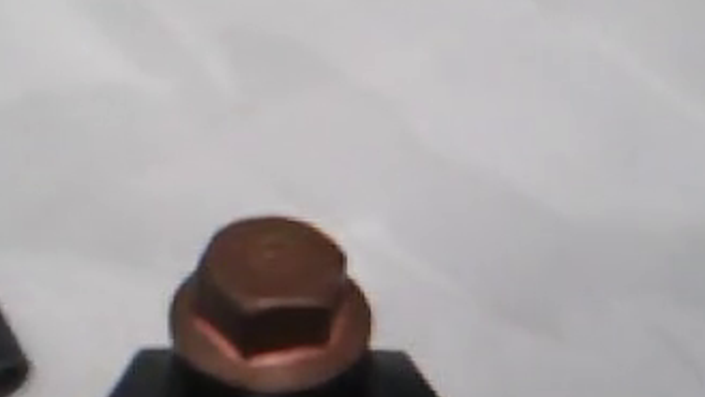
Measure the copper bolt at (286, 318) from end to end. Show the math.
Physical size: about 1.7 cm
Endpoints: (202, 262), (353, 363)
Apparent size = sqrt((353 - 202)^2 + (363 - 262)^2) = 182 px
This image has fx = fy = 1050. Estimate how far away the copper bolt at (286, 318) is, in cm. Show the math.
Depth = focal length * physical size / apparent size = 1050 * 1.7 / 182 = 9.8 cm
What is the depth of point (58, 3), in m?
0.46
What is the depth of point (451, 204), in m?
0.47
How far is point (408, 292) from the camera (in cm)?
40.7
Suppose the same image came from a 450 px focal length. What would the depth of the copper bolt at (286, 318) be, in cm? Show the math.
Depth = focal length * physical size / apparent size = 450 * 1.7 / 182 = 4.2 cm
